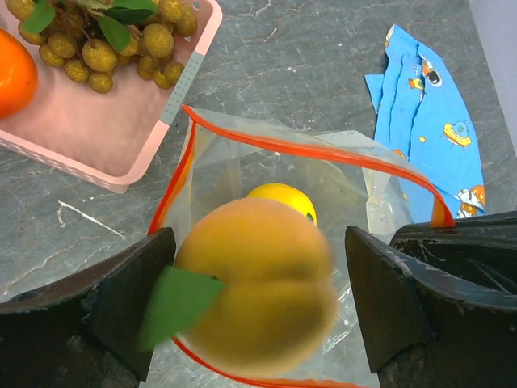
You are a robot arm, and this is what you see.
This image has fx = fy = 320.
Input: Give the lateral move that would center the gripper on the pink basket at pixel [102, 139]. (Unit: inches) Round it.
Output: 6 to the left
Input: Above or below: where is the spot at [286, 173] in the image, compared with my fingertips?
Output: above
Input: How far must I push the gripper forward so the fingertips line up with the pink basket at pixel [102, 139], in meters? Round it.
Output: 0.17
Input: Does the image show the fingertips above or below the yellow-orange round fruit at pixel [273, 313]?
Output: above
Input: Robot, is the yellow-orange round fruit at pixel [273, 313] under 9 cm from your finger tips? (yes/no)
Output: yes
